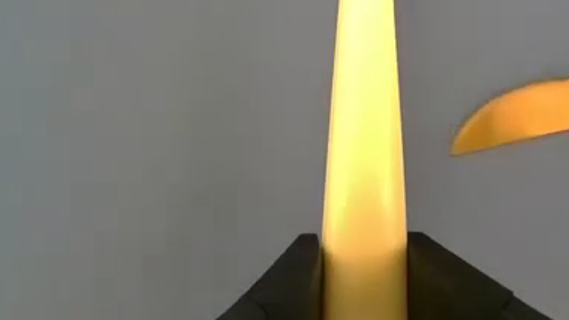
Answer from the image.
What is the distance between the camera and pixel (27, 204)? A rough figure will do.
0.15 m
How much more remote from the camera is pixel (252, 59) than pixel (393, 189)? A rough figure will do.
0.04 m
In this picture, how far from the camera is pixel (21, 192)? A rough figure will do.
0.15 m
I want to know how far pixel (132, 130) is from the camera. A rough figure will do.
0.15 m
